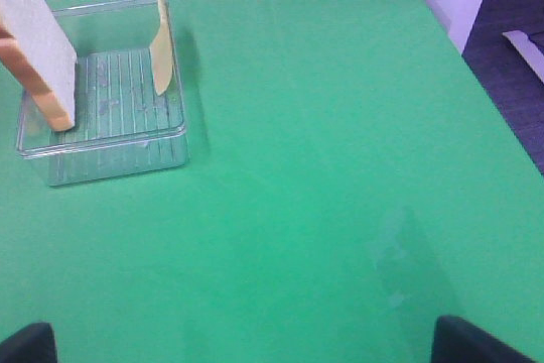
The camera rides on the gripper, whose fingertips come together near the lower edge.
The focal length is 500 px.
1. how far is the bread slice at column 22, row 30 in front of gripper along the direction its pointing
Measure in millimeters.
325 mm
2. How much should the hand move in the plane at right angles to the fingers to point right at the bread slice at column 22, row 30? Measure in millimeters.
left 163 mm, up 72 mm
